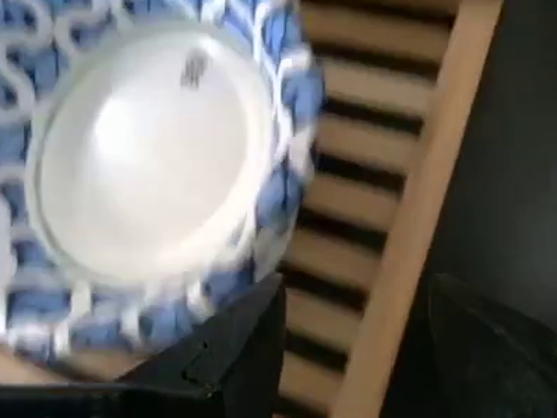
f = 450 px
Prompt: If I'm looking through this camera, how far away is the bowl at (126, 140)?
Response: approx. 8.3 inches

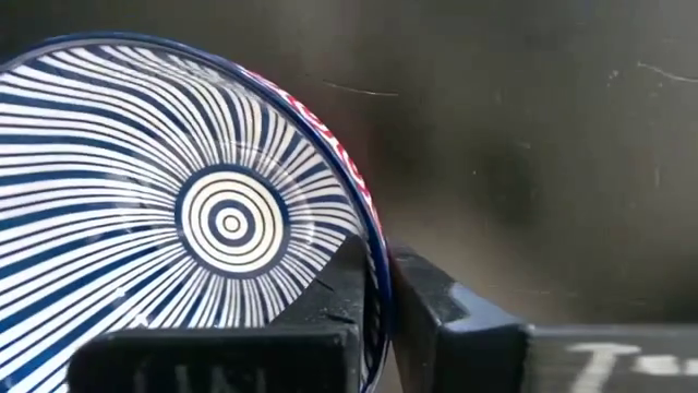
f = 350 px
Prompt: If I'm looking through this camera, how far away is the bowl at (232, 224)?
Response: approx. 5.3 inches

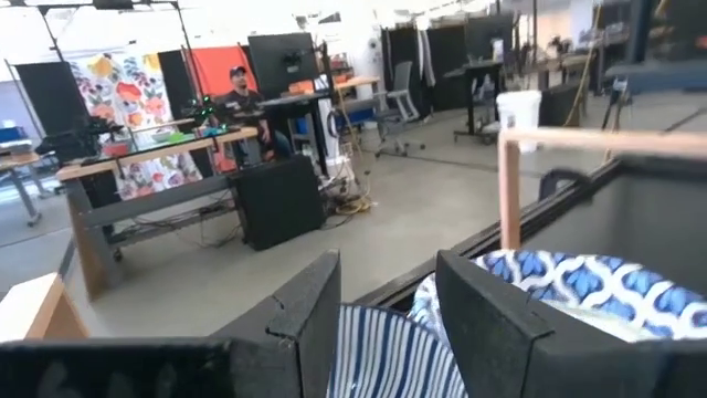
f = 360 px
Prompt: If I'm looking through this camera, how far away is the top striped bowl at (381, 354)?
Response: approx. 8.0 inches

